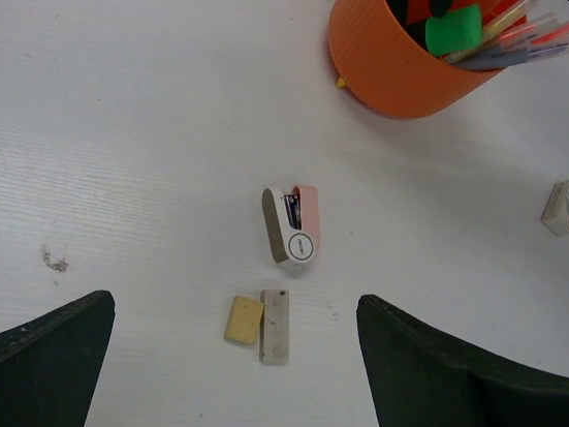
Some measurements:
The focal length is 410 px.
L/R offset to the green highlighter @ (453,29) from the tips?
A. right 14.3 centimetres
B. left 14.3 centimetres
A
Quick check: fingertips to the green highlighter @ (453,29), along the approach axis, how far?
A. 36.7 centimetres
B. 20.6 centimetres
B
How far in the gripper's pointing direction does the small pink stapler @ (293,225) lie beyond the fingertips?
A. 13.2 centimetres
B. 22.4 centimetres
A
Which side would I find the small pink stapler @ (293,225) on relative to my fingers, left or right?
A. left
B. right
B
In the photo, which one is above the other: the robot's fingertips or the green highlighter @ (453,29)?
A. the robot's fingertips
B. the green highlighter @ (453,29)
B
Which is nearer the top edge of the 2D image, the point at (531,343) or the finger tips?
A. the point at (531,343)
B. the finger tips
B
